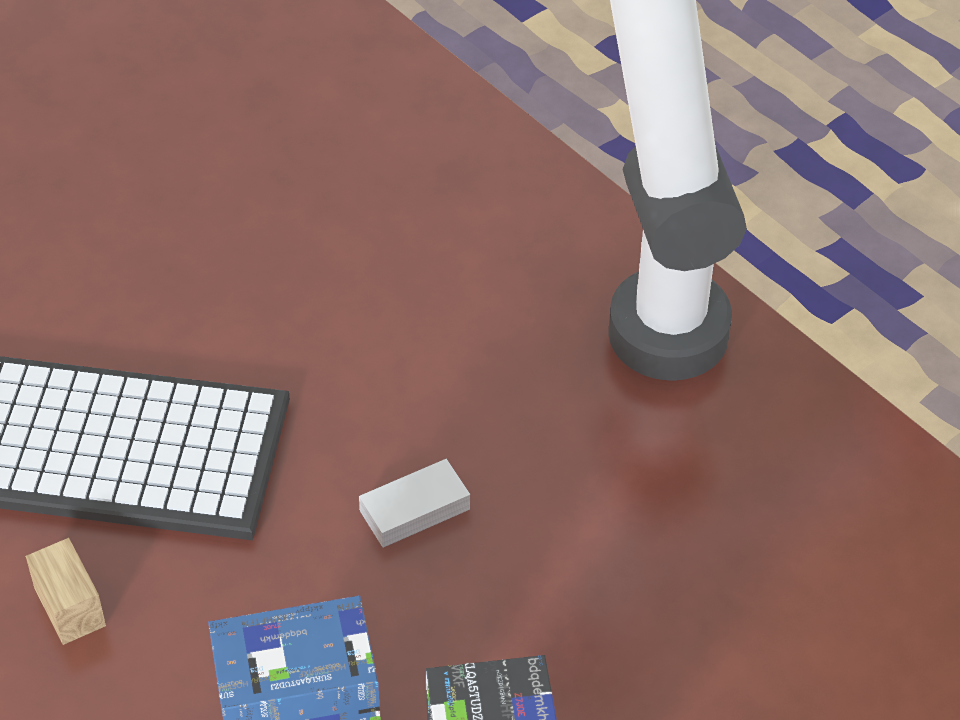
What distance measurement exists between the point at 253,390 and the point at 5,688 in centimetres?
29.1

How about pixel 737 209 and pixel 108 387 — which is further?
pixel 108 387

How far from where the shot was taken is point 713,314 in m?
1.630

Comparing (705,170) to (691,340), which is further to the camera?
(691,340)

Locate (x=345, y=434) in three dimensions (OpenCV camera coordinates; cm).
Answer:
(-10.0, 5.5, 159.9)

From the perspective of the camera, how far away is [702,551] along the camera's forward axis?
153.4cm

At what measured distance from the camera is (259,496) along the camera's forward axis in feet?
5.073

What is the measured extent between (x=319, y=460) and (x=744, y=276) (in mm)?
1411

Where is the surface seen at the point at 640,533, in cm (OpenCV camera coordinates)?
(11.5, 12.4, 154.4)

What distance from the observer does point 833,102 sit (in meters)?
3.115

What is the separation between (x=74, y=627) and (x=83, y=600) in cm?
2.8

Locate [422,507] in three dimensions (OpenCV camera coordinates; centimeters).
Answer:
(-4.1, 10.5, 153.5)

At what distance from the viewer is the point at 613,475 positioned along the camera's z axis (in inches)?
62.06

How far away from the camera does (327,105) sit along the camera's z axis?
182.1 cm

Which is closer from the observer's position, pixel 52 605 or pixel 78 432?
pixel 52 605

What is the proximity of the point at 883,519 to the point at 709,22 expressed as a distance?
178.2 centimetres

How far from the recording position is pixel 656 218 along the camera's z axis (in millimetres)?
1506

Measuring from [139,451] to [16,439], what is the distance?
0.300 feet

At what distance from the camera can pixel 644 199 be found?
1.522 meters

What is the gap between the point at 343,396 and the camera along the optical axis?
1.622 m

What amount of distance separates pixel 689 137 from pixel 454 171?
1.167ft
